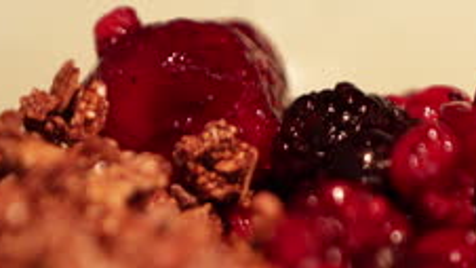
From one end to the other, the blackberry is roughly 2 cm.
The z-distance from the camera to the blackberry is 32 cm.
